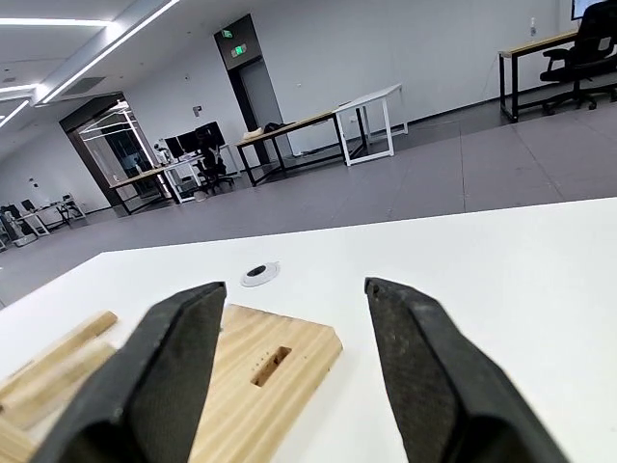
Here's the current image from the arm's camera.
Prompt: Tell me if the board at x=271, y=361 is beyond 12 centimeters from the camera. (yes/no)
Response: yes

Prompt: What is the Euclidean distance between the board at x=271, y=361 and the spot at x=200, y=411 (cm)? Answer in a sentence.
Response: The distance is about 14.3 centimeters.

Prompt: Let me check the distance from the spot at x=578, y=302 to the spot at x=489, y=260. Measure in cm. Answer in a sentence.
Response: The distance is about 7.8 centimeters.

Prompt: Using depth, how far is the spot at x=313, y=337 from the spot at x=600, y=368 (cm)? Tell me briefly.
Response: Just about 17.5 centimeters.

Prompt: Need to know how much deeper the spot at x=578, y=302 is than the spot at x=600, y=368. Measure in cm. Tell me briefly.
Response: Roughly 4.2 centimeters.

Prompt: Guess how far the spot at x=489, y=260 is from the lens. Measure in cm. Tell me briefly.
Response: Roughly 28.0 centimeters.

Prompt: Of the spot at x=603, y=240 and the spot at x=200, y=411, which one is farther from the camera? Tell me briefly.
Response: Probably the spot at x=603, y=240.

